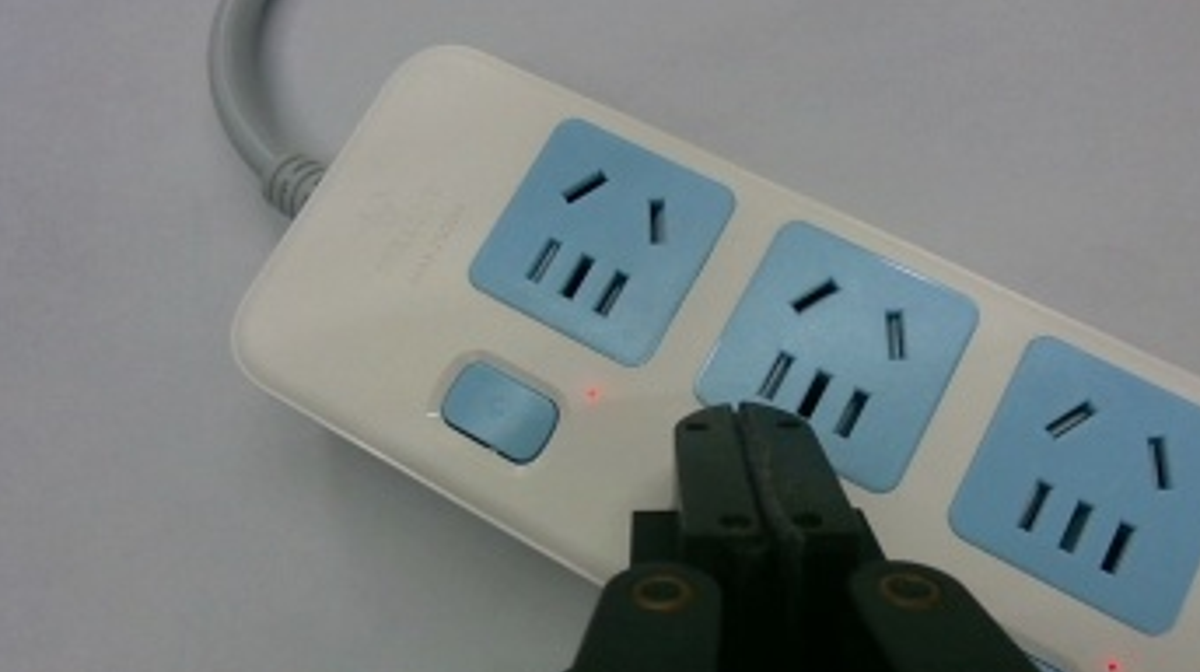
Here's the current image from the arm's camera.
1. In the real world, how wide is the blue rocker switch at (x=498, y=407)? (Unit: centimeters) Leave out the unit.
1.1
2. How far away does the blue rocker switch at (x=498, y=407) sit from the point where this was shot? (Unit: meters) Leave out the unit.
0.121
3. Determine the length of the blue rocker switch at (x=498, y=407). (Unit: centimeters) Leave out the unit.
1.8
